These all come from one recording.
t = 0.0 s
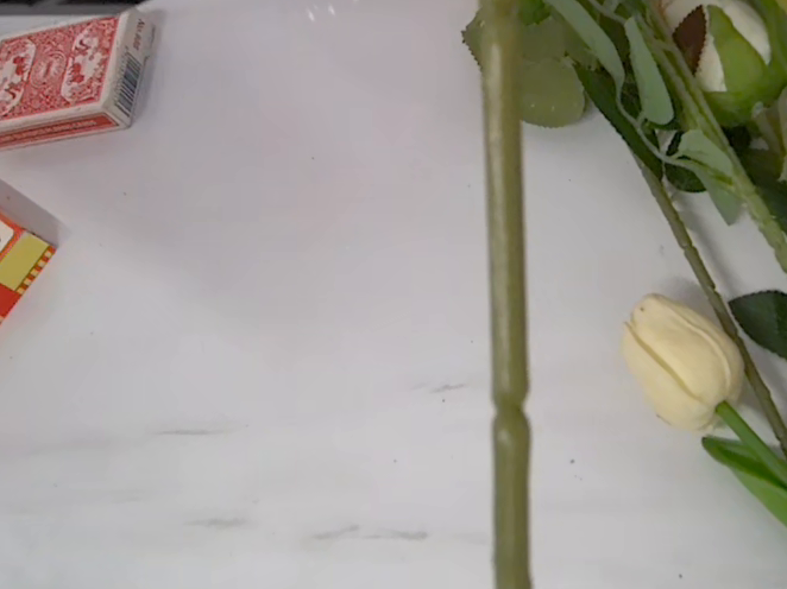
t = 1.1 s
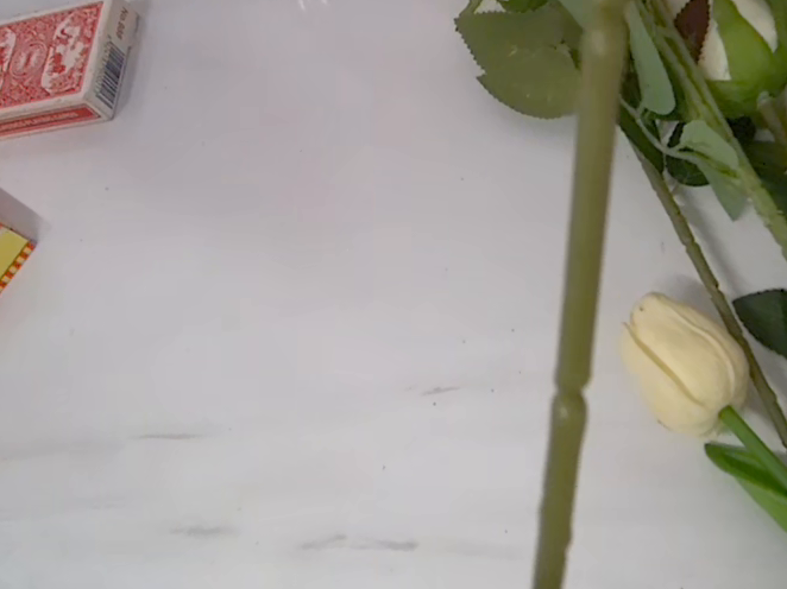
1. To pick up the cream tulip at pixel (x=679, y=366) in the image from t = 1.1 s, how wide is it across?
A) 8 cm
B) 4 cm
B) 4 cm
